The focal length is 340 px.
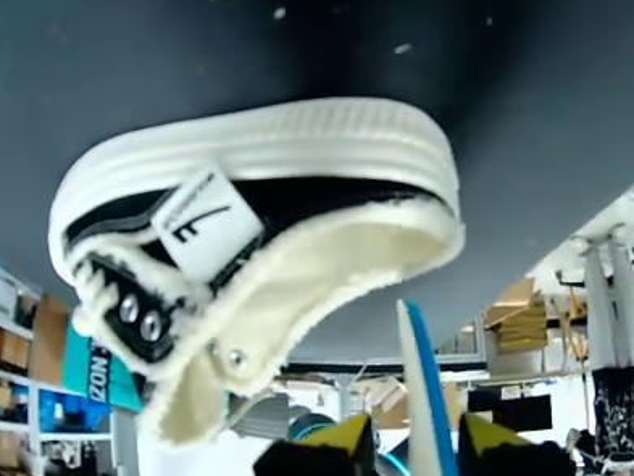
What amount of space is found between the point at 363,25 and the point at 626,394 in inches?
77.46

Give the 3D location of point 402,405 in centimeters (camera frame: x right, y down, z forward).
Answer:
(42.9, 90.2, 161.7)

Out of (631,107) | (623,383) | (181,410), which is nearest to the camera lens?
(631,107)

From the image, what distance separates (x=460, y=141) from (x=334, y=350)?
1.912 feet

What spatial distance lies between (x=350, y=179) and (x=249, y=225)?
0.126ft

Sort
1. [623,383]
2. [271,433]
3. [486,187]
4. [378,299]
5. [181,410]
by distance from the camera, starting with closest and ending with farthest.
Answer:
[181,410], [486,187], [378,299], [623,383], [271,433]

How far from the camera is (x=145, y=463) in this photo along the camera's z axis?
313.0 centimetres

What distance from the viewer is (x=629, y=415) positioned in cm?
97.5

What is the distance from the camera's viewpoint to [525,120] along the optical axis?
117mm

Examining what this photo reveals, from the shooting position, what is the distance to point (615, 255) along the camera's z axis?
4.469 ft

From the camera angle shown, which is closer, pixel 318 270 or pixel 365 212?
pixel 365 212

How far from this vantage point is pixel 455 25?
0.291 feet

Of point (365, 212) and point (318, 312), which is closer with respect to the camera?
point (365, 212)

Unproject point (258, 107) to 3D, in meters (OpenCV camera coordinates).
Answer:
(-0.027, -0.054, 0.134)

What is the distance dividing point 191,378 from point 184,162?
0.343ft

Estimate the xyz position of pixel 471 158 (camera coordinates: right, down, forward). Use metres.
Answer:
(0.071, -0.039, 0.145)

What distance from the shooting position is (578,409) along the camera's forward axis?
2.401 m

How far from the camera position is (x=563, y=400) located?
249.9 cm

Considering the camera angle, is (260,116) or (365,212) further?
(260,116)

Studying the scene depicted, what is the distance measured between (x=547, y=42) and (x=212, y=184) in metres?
0.129

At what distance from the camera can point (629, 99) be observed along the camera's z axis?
87 mm

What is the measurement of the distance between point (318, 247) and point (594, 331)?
6.174ft

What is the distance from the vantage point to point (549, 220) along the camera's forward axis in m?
0.179
